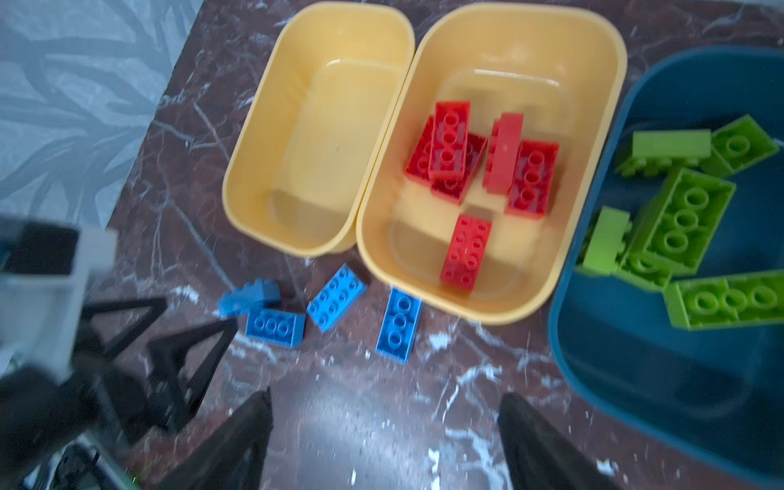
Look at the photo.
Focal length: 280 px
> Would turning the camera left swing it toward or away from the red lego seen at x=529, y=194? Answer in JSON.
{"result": "away from"}
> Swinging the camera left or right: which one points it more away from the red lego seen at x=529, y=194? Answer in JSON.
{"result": "left"}
